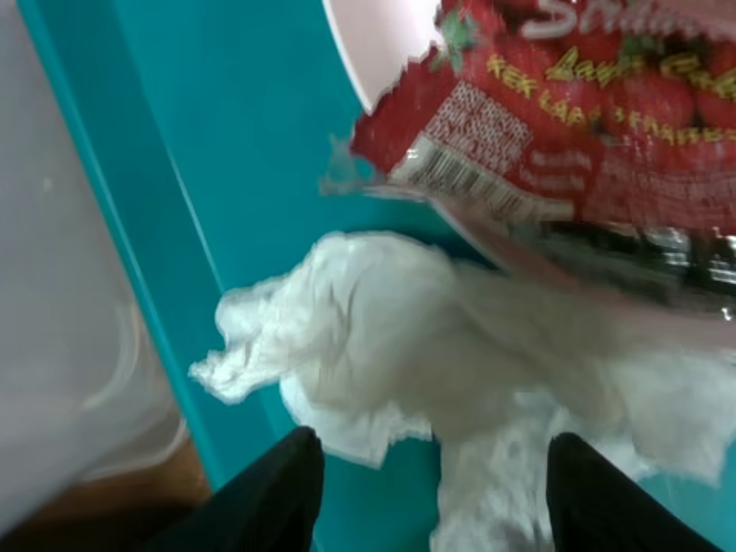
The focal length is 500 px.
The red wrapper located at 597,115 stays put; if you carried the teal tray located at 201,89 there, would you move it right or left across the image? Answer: right
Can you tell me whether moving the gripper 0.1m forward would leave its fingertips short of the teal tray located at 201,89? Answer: no
